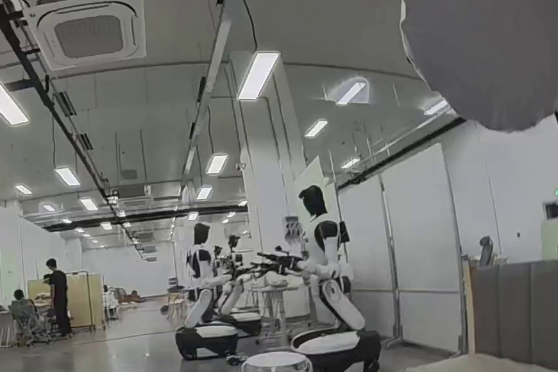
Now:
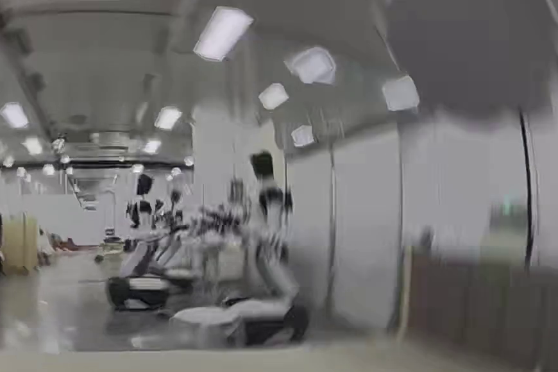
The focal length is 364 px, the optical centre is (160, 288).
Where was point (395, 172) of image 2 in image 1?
[445, 187]
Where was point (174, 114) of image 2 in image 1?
[222, 159]
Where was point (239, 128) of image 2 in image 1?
[287, 165]
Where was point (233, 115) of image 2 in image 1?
[280, 152]
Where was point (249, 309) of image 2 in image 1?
[318, 346]
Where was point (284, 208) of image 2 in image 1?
[340, 240]
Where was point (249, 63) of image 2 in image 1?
[287, 98]
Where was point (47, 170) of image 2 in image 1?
[105, 226]
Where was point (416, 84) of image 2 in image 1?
[445, 97]
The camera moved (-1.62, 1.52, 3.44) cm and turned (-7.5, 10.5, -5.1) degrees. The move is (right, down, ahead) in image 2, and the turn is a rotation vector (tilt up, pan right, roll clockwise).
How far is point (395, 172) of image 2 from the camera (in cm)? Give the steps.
In image 1: (445, 187)
Lens distortion: too large to triangulate
Depth ≈ 252.3 cm
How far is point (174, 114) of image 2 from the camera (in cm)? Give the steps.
In image 1: (222, 159)
Lens distortion: too large to triangulate
Depth ≈ 740.6 cm
